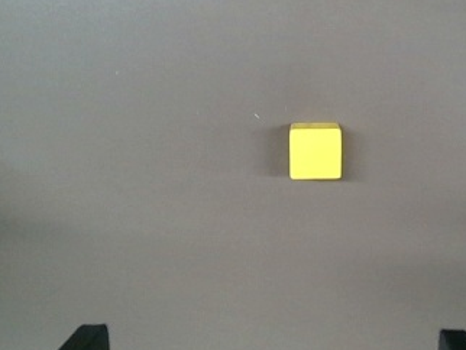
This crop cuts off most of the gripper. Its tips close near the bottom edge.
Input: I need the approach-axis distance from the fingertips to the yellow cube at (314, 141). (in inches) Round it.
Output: Around 15 inches
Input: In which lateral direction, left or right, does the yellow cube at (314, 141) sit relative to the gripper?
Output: Right
